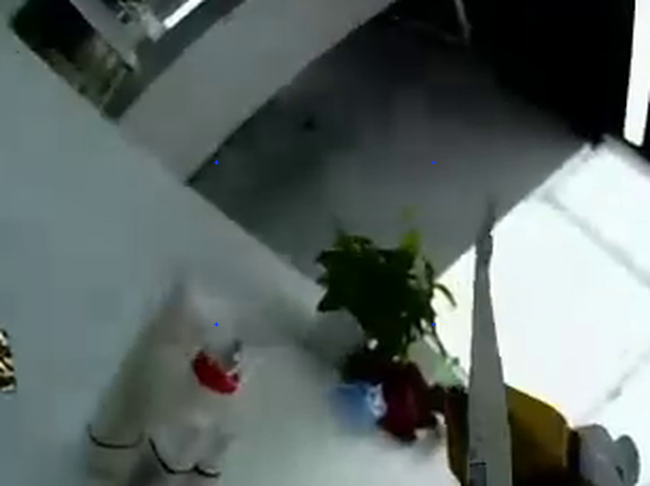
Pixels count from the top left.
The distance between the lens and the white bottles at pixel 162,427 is twenty-six centimetres.
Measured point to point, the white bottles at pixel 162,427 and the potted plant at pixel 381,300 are seventy-nine centimetres apart.
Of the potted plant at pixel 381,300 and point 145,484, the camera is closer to point 145,484.
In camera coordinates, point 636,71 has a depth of one hundred seventy-one centimetres.
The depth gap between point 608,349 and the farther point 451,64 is one hundred twenty-three centimetres.
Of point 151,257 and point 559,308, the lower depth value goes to point 151,257.
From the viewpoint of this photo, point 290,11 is two hundred fifty-seven centimetres away.
